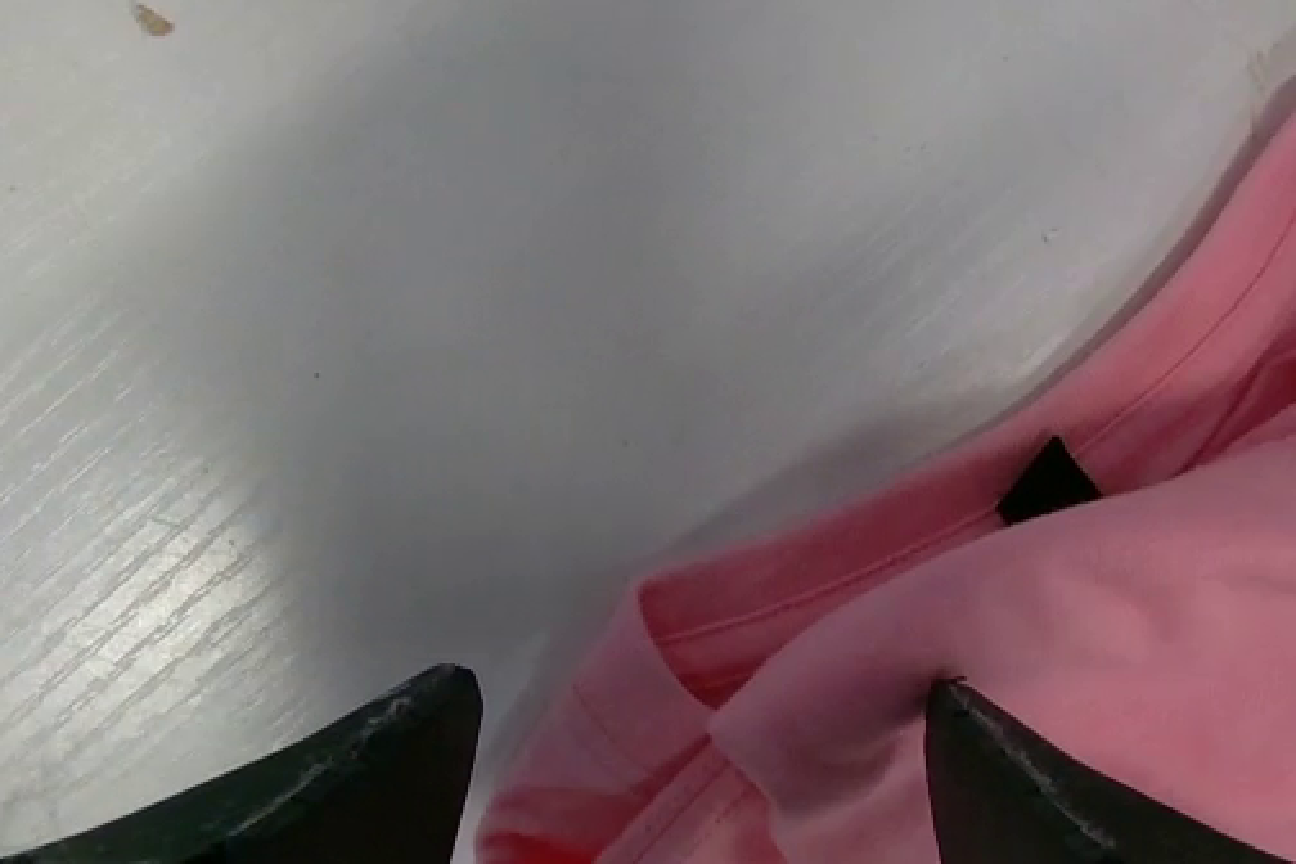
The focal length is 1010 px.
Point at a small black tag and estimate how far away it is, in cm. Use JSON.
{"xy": [1053, 484], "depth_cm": 17.1}
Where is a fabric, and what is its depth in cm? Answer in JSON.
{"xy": [1292, 626], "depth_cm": 16.0}
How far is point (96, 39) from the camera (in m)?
0.12
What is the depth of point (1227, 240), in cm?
16.7
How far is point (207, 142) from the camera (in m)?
0.13
